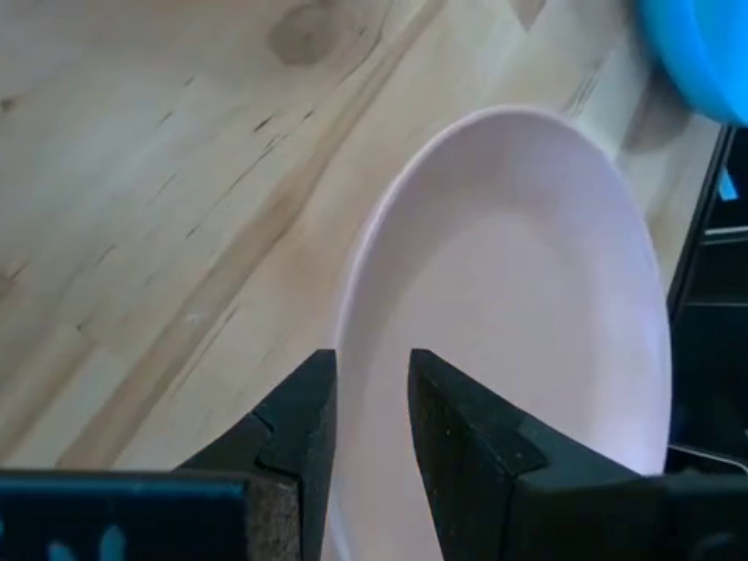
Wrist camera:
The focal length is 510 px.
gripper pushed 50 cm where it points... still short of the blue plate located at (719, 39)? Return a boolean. False
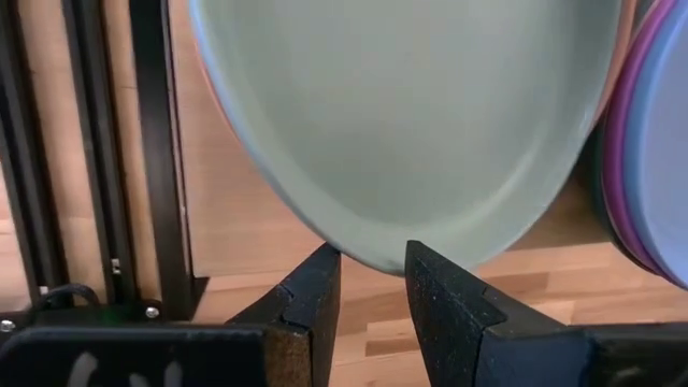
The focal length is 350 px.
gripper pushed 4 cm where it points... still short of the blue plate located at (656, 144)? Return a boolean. True
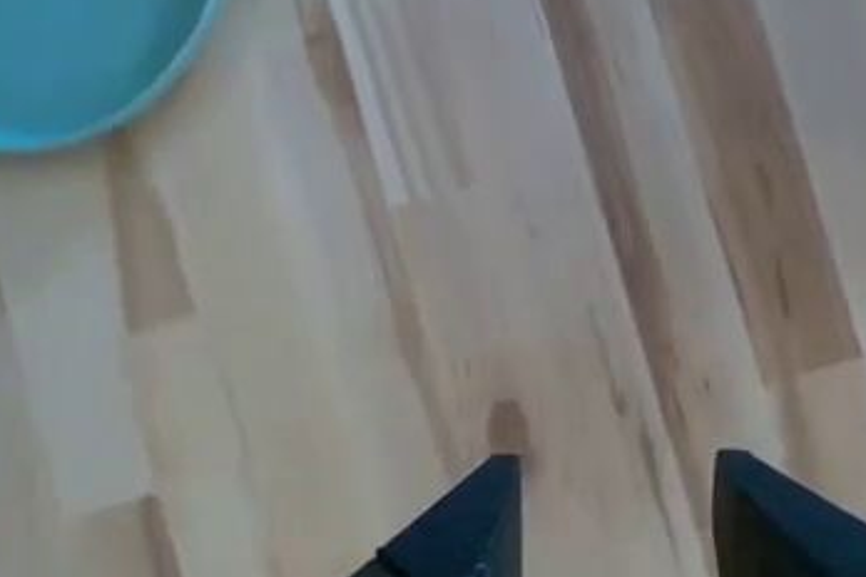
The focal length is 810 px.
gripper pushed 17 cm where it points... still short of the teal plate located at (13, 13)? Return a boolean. True
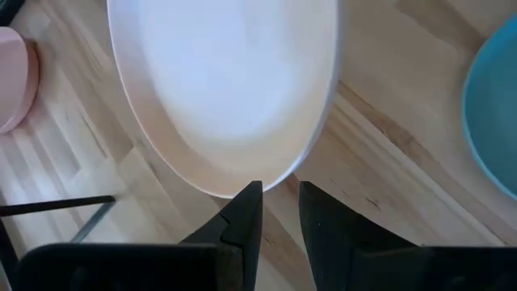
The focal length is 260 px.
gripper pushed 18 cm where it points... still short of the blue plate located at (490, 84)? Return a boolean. False
